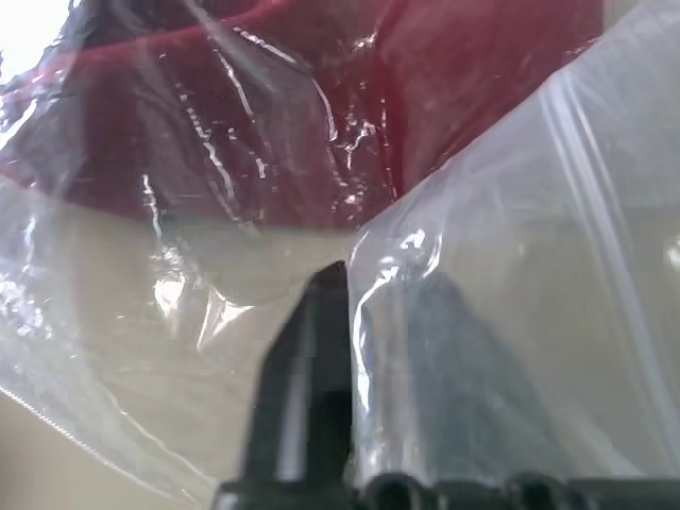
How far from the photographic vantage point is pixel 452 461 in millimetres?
110

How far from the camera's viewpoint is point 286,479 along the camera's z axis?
0.069 meters

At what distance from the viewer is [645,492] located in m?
0.048

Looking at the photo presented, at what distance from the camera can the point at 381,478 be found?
0.202 ft

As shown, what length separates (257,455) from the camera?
2.50 inches

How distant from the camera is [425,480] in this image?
10.1 cm

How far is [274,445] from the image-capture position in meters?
0.065

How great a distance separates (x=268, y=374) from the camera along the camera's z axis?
7.3 cm

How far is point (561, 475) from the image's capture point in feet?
0.369
